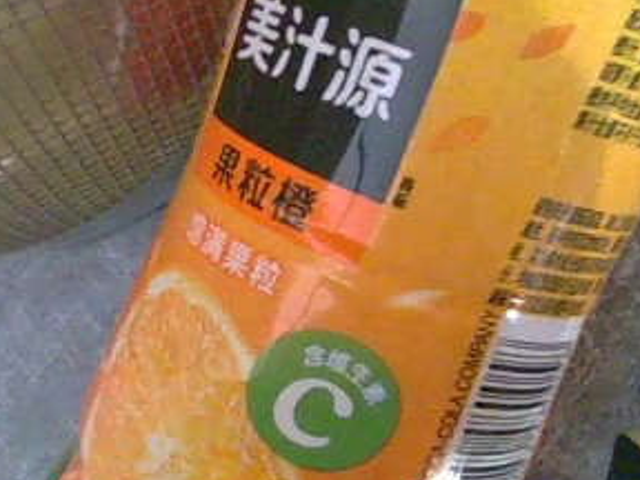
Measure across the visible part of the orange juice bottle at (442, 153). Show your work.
Physical span ≈ 5.1 cm
Endpoints: (221, 72), (634, 224)
Span in the image = √((634 − 221)² + (224 − 72)²) = 440 px
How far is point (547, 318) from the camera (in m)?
0.097
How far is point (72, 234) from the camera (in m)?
0.191
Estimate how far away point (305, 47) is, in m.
0.096
